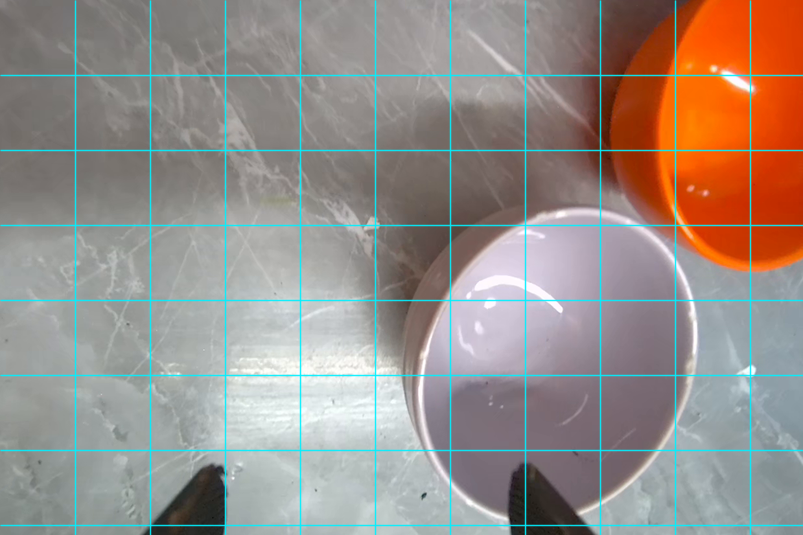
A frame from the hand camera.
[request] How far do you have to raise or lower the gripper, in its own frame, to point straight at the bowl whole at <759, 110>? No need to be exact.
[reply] Up 49 millimeters.
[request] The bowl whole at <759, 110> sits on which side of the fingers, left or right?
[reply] Right.
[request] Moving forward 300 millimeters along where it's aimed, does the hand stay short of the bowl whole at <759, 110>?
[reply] No.
